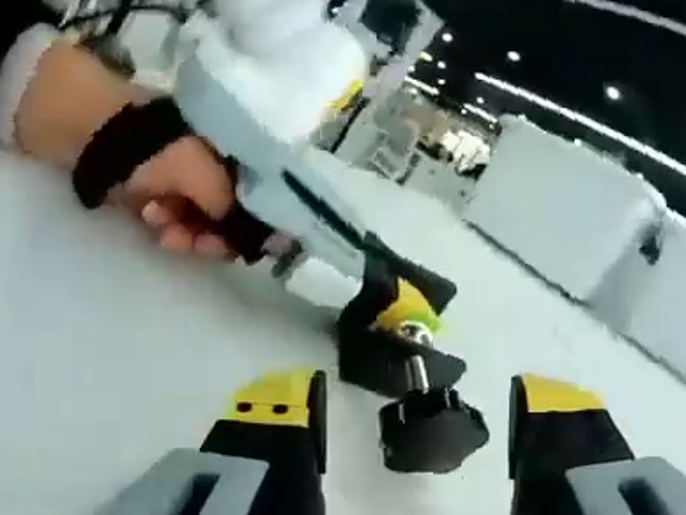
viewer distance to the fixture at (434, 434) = 0.108 meters
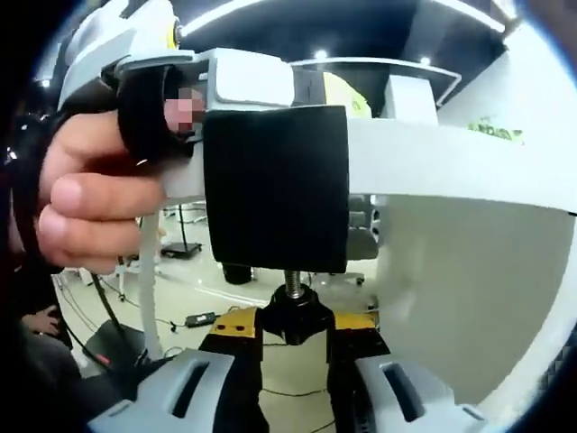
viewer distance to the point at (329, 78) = 0.075 meters
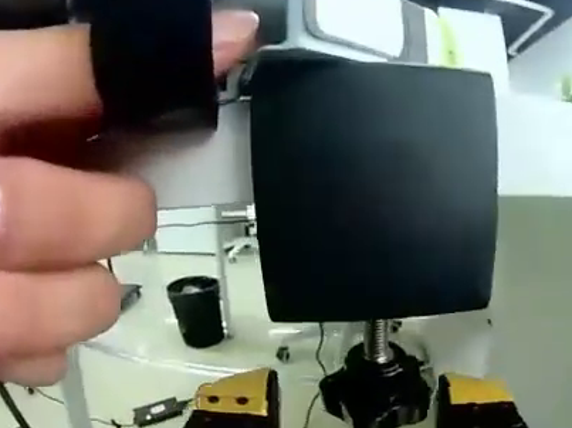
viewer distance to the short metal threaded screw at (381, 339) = 0.083 meters
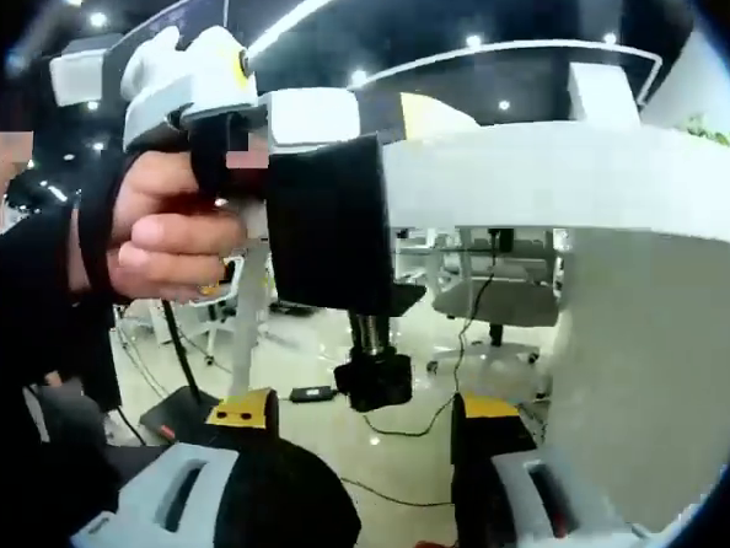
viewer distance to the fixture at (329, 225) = 0.079 meters
